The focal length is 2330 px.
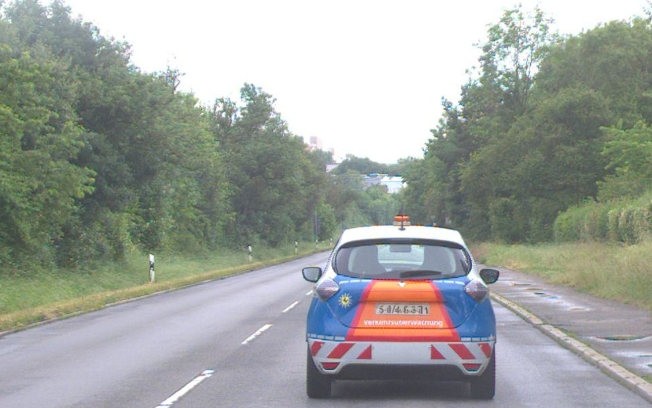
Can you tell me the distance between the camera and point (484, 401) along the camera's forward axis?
1997 cm

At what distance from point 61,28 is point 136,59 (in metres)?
2.57

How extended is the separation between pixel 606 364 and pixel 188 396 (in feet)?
23.0

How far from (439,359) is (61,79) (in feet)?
145

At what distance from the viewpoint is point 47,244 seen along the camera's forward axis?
2602 inches

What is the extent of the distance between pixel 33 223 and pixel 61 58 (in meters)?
8.67

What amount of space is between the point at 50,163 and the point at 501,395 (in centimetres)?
4323

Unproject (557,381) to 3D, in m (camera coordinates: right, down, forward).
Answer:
(2.33, 1.77, 23.35)

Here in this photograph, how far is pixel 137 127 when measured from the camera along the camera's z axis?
75.4 m

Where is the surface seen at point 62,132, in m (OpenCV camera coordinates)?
(-6.98, -1.89, 62.22)

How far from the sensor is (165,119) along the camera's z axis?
7571cm

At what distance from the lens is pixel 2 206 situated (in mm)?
61045

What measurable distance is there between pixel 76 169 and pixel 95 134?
1088 mm

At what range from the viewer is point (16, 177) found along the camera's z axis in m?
60.3

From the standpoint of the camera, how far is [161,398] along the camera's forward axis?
2074 cm

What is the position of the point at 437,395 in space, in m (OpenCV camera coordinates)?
(1.01, 1.70, 20.84)

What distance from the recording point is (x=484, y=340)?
1974cm

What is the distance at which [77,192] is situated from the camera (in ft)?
208
